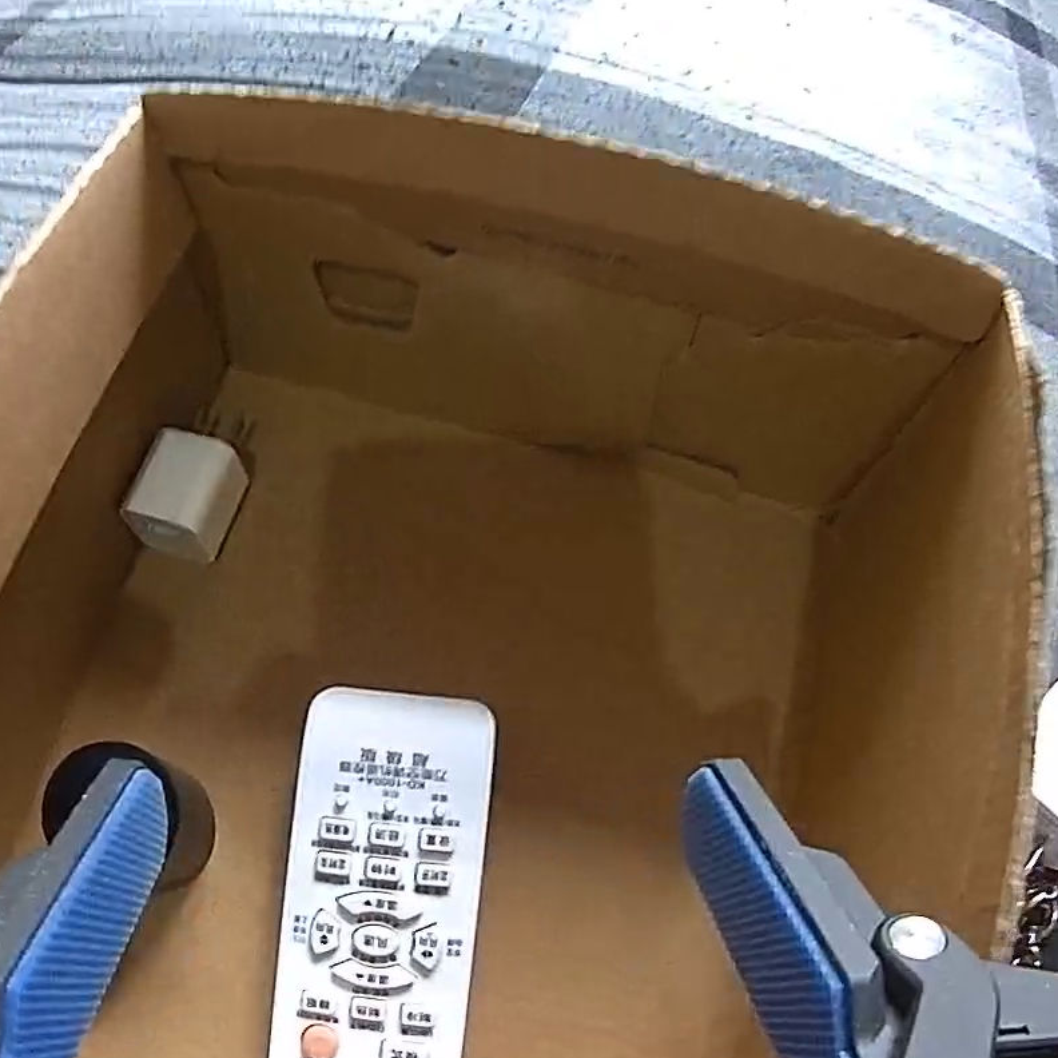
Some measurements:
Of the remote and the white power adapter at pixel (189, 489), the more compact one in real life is the white power adapter.
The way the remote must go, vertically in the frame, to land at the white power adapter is up.
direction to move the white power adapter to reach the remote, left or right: right
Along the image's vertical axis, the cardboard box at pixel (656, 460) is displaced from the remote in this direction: up.
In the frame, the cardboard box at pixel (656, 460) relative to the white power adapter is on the right.
